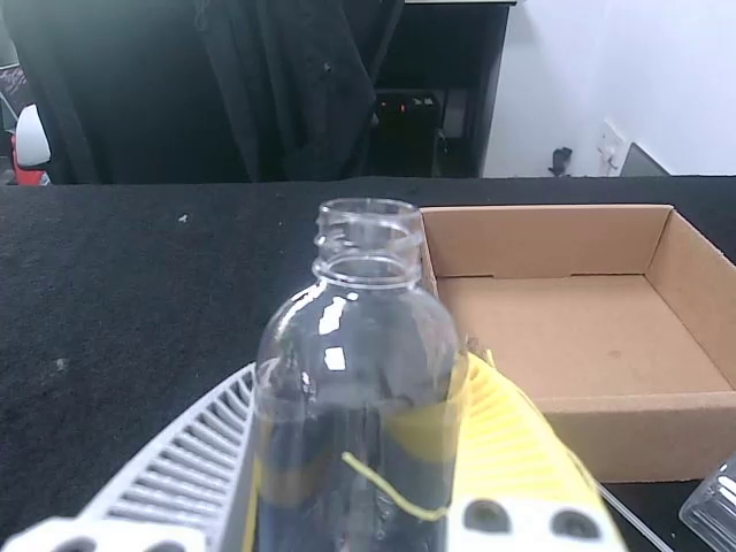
> Estimate depth: pixel (170,342). Reply in plain English.
Seen from the camera, pixel (170,342) lies at a depth of 15.8 inches.
> For pixel (588,76) and the bottle seen at (357,346), whose distance to the camera is larger? Reply in plain English.
Seen from the camera, of pixel (588,76) and the bottle seen at (357,346) the further one is pixel (588,76).
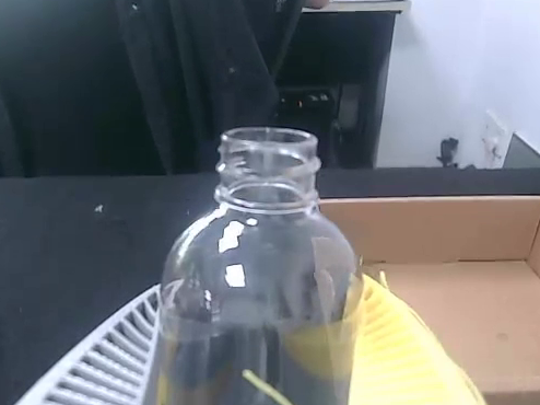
> Estimate depth: the bottle seen at (258,302). Reply in plain English.
Seen from the camera, the bottle seen at (258,302) lies at a depth of 3.5 inches.
> For pixel (377,6) and pixel (98,345), whose distance to the camera is larger? Reply in plain English.
Seen from the camera, of pixel (377,6) and pixel (98,345) the further one is pixel (377,6).
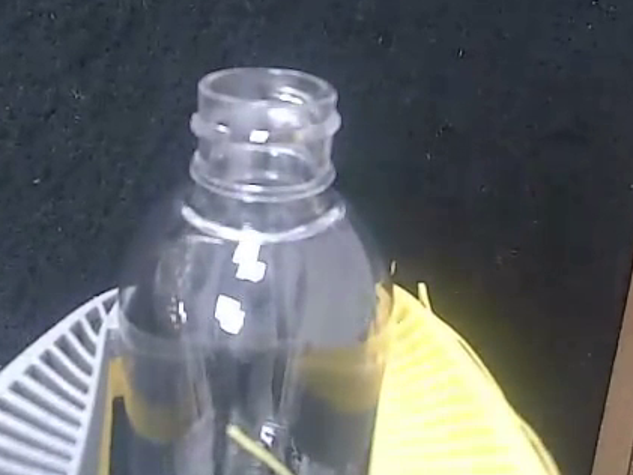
> Estimate depth: pixel (190,24). Reply in plain English.
Seen from the camera, pixel (190,24) lies at a depth of 7.6 inches.
> For pixel (516,5) and pixel (65,302), whose distance to the camera is larger? Reply in plain English.
Seen from the camera, of pixel (516,5) and pixel (65,302) the further one is pixel (516,5).
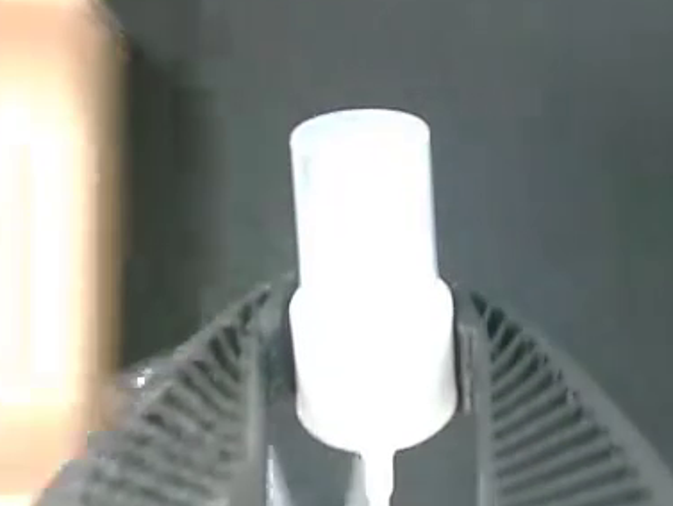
> Estimate depth: pixel (463,27). Reply in plain English.
Seen from the camera, pixel (463,27) lies at a depth of 11.9 inches.
> For pixel (545,256) and pixel (398,322), whose distance to the camera is larger? Reply in plain English.
Seen from the camera, of pixel (545,256) and pixel (398,322) the further one is pixel (545,256).
